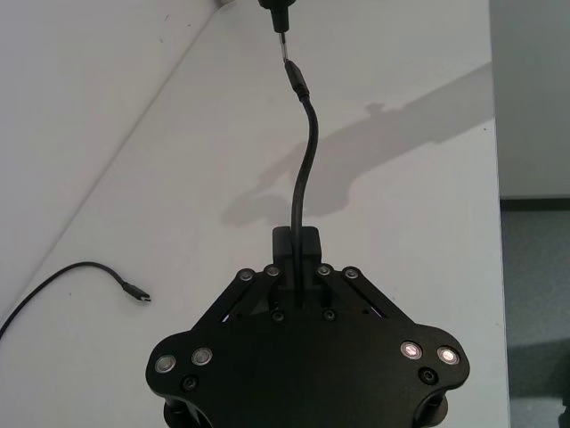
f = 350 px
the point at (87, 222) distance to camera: 17.0 in
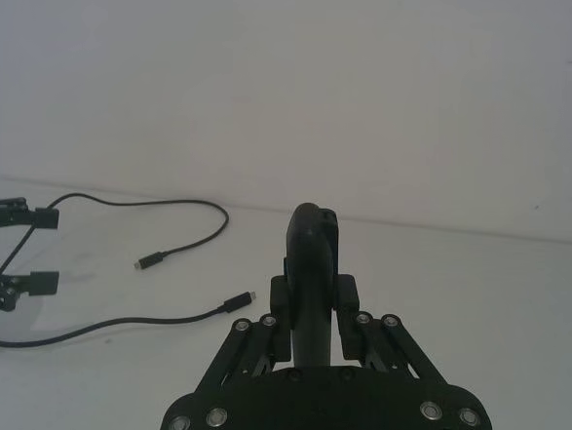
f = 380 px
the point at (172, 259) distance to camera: 19.2 in
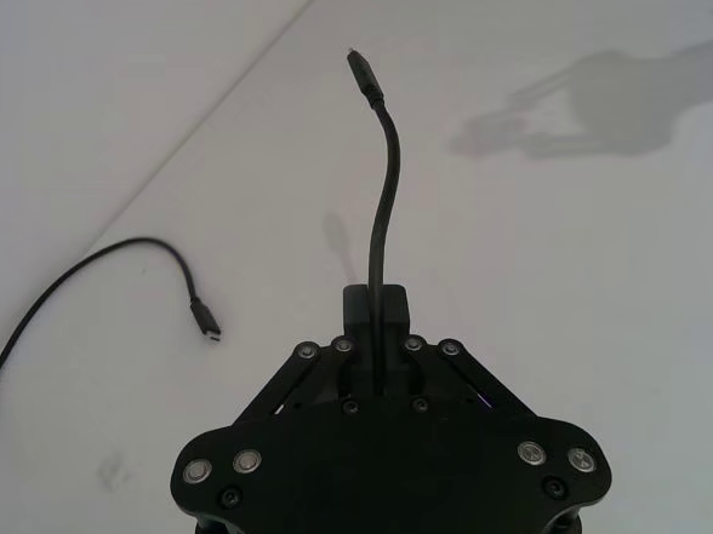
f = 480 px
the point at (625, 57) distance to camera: 12.8 in
